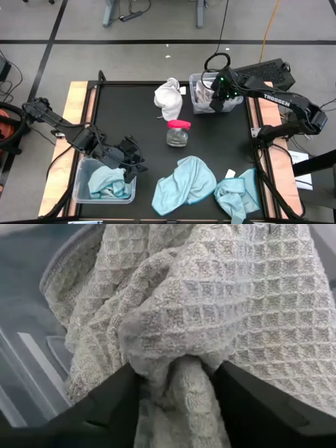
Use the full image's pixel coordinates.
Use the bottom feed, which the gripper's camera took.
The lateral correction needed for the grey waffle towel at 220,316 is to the right.
